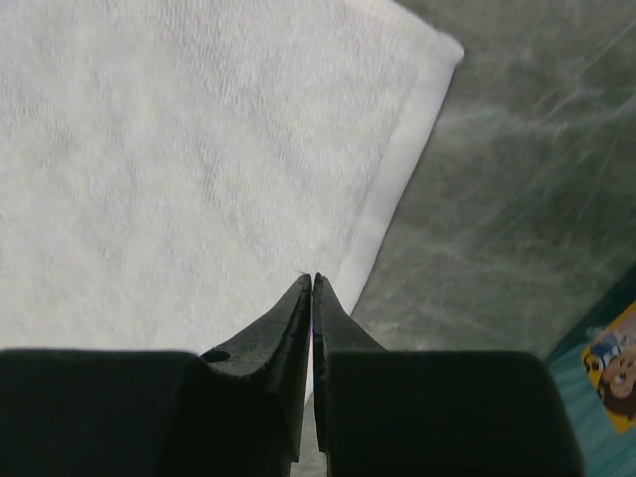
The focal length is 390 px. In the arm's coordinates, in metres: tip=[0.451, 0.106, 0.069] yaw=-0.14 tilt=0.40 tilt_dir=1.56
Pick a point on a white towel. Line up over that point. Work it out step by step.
White towel: pixel (202, 151)
Where the gripper would land: (322, 222)
Offset right in the picture ≈ -0.056 m
Offset up in the picture ≈ 0.037 m
Picture right, in the arm's axes = (cos(yaw), sin(yaw)) = (cos(-0.14), sin(-0.14)) = (0.990, -0.140)
Picture up, in the arm's axes = (-sin(yaw), cos(yaw)) = (0.140, 0.990)
Move = offset right × picture right + offset up × picture up = -0.056 × (0.990, -0.140) + 0.037 × (0.140, 0.990) = (-0.050, 0.044) m
Target = tip + move = (0.451, 0.106) + (-0.050, 0.044) = (0.401, 0.150) m
Distance to move = √((-0.050)² + 0.044²) = 0.067 m
Lined up before moving (within 0.02 m)? 0.067 ≥ 0.02, so no
